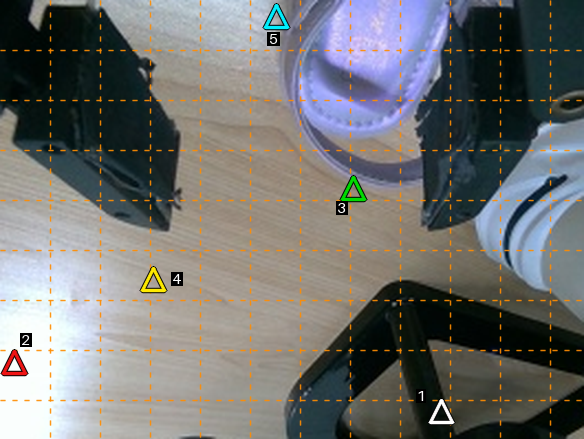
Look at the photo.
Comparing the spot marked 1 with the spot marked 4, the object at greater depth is the spot marked 4.
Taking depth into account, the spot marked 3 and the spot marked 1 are 11 centimetres apart.
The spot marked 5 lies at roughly 16 centimetres from the camera.
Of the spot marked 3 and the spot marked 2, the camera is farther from the spot marked 2.
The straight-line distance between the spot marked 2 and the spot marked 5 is 25 centimetres.
